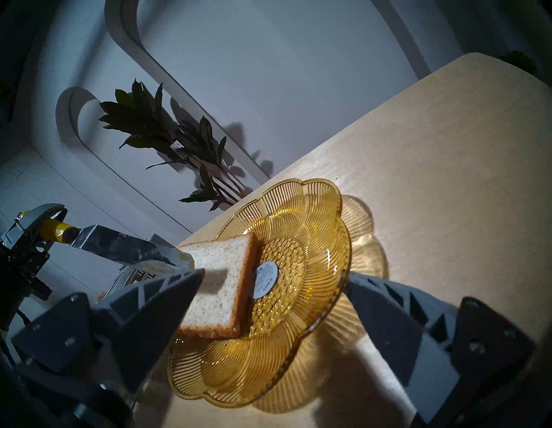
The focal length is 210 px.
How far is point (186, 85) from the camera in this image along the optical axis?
1.45m

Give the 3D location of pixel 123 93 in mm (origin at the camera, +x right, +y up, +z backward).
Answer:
(-886, 715, -1080)

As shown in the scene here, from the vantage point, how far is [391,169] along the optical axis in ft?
0.61

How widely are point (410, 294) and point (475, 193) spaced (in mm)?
99

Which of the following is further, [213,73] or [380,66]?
[213,73]

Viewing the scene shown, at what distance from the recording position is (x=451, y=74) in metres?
0.20

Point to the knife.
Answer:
(120, 247)

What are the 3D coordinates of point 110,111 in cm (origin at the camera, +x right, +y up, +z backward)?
(-98.4, 62.2, -110.2)

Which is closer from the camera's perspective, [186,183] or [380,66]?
[380,66]

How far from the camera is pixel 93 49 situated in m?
1.11

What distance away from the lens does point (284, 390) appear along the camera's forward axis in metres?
0.12

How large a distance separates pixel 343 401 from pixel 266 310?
7.9 centimetres

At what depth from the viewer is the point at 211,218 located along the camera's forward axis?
91.04 inches

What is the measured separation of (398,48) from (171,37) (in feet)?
4.80

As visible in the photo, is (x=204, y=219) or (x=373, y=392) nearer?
(x=373, y=392)

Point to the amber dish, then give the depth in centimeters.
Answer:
(313,215), 18.6 centimeters

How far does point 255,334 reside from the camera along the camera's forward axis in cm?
14.7

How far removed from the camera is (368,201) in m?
0.18

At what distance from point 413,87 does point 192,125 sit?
1.49 meters
